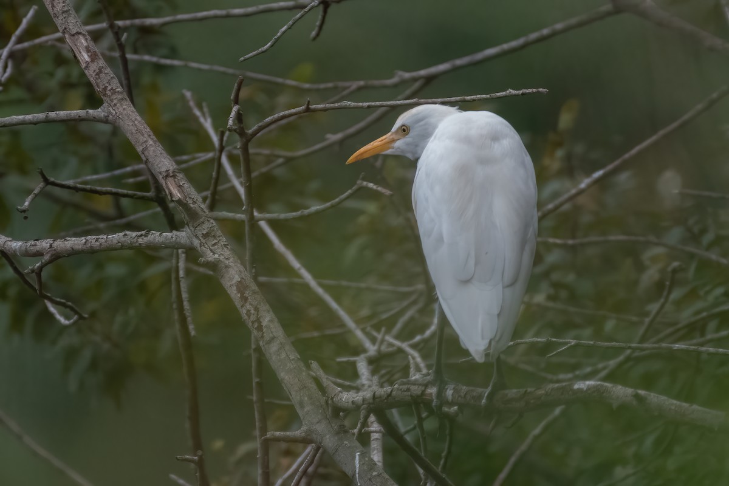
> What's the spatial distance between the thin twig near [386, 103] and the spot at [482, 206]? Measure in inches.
Approx. 14.6 inches.
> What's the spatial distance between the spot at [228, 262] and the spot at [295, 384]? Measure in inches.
Approx. 6.1 inches.
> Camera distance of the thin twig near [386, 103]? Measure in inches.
Approx. 42.8 inches.
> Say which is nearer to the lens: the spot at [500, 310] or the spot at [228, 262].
The spot at [228, 262].
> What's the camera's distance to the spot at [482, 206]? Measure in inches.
Approx. 55.7 inches.
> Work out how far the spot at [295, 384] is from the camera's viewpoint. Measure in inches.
Approx. 43.9 inches.
